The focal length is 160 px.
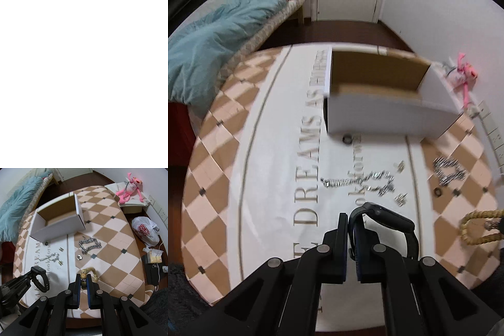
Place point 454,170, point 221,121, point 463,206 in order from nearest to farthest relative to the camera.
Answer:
point 463,206, point 454,170, point 221,121

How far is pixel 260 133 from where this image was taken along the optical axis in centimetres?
21.1

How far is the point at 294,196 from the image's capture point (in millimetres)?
178

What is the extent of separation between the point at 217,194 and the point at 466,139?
0.423 m

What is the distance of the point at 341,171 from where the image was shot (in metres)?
0.191

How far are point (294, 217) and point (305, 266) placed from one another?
0.112 metres

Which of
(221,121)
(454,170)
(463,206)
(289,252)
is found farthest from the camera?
(221,121)

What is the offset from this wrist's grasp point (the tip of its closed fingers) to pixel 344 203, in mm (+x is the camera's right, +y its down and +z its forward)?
(-1, -1, 49)

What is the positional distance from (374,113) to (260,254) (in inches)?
8.40

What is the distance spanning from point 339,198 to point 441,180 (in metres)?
0.148

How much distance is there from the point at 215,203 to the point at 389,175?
0.241m

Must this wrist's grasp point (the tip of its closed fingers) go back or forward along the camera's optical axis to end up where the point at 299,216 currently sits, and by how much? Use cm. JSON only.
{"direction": "forward", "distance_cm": 4.2}

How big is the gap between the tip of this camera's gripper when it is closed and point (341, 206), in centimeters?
4.7

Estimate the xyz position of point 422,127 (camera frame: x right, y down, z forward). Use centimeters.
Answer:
(11.8, -5.8, 19.2)

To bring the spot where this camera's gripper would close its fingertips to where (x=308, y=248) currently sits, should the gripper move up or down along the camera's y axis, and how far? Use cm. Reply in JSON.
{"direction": "down", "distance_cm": 4.6}

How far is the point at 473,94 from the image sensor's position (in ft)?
1.814

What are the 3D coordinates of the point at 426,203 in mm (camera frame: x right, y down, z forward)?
(116, 45, 178)

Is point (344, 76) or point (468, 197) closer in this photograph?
point (468, 197)

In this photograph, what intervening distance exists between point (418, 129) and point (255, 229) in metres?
0.251

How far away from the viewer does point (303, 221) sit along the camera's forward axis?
0.551 feet

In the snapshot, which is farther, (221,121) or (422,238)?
(221,121)

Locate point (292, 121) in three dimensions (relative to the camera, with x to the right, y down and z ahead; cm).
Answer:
(-6.4, -6.7, 21.8)

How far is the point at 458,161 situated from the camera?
0.665 feet

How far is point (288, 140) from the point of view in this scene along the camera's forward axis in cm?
20.6

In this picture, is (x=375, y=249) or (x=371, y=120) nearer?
(x=375, y=249)

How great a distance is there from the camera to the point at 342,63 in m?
0.219

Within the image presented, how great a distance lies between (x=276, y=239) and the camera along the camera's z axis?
6.25 inches
